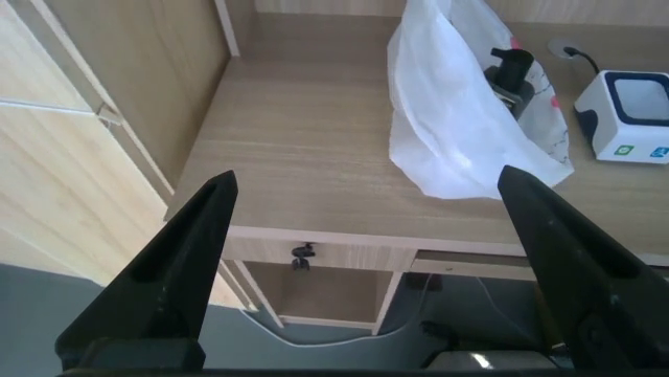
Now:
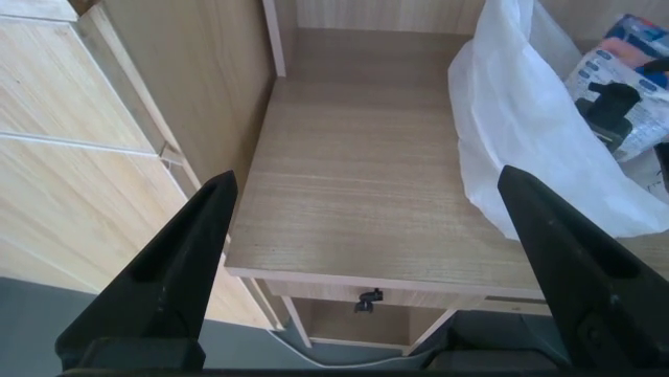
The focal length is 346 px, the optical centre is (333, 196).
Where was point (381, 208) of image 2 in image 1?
[314, 171]
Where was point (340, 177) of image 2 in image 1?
[279, 144]
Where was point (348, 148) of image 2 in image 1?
[290, 119]
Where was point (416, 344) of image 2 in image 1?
[380, 319]
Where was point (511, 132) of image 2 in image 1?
[427, 97]
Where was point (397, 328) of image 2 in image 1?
[364, 304]
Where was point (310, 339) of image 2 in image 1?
[280, 318]
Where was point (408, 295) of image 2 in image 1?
[345, 256]
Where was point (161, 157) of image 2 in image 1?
[98, 116]
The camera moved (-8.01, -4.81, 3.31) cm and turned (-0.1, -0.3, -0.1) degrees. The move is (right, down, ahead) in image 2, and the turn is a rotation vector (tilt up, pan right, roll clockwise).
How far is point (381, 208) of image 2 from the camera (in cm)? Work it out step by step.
In image 1: (314, 171)
Lens distortion: small
Corrected for the turn = (314, 171) rotated by (0.1, 0.3, 0.1) degrees = (316, 170)
Disparity in x = 316 - 381 = -65 px
Pixels from centre = 316 - 333 = -17 px
Depth = (focal length * move right - pixels from centre * move ahead) / disparity = (346 * (-8.01) - (-17) * 3.31) / (-65) = (-2771.46 - (-56.27)) / (-65) = -2715.19 / (-65) = 41.8 cm
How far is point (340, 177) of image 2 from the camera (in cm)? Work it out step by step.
In image 1: (279, 144)
Lens distortion: small
Corrected for the turn = (279, 144) rotated by (0.1, 0.3, 0.1) degrees = (281, 143)
Disparity in x = 281 - 340 = -59 px
Pixels from centre = 281 - 333 = -52 px
Depth = (focal length * move right - pixels from centre * move ahead) / disparity = (346 * (-8.01) - (-52) * 3.31) / (-59) = (-2771.46 - (-172.12)) / (-59) = -2599.34 / (-59) = 44.1 cm
